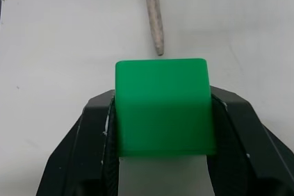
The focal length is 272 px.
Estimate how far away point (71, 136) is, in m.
0.069
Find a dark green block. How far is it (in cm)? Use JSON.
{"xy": [165, 107], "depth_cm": 7.8}
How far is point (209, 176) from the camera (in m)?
0.082
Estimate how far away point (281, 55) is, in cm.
11.1
